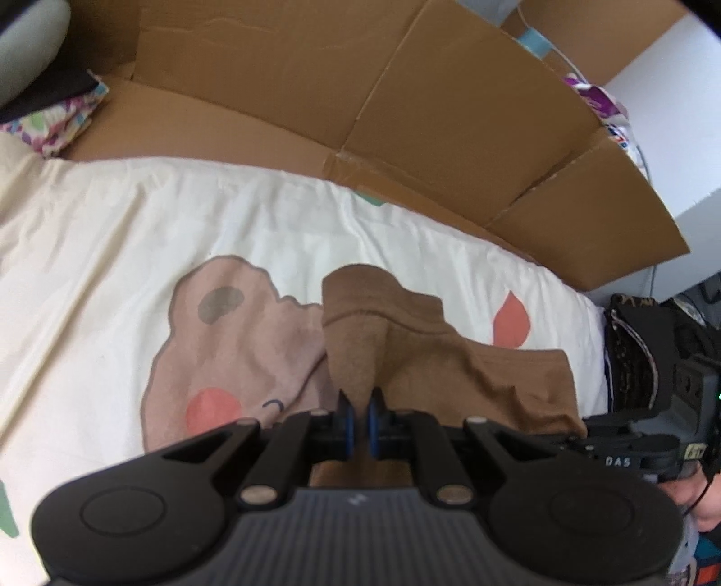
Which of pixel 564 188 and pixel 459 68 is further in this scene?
pixel 564 188

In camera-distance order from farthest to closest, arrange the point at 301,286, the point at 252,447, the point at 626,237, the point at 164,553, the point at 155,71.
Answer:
the point at 626,237 → the point at 155,71 → the point at 301,286 → the point at 252,447 → the point at 164,553

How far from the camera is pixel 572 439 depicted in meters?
0.211

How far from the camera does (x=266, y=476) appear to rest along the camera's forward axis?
0.069m

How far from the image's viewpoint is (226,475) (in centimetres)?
7.1

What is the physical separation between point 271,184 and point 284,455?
0.231 m

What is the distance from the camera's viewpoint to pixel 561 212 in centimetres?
35.9

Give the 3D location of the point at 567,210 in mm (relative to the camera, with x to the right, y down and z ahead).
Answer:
(272, -138, 351)

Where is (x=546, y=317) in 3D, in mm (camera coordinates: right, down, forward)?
(231, 2, 359)

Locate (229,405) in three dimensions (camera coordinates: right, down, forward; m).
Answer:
(-0.079, 0.055, 0.181)

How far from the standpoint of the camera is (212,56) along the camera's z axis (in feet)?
0.855

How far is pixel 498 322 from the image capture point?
1.036 feet

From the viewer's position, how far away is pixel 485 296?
321 millimetres

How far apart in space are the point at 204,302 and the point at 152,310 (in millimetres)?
36

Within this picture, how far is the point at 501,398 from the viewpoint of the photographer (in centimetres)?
22.3

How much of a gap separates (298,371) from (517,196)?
0.343 m

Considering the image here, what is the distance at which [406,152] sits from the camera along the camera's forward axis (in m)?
0.349

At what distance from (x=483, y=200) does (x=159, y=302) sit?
0.379m

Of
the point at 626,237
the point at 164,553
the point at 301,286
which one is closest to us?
the point at 164,553

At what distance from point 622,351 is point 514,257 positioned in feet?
0.822

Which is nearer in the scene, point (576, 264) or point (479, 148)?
point (479, 148)

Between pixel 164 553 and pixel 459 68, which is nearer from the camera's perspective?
pixel 164 553

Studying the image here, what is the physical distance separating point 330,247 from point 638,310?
45.6 cm
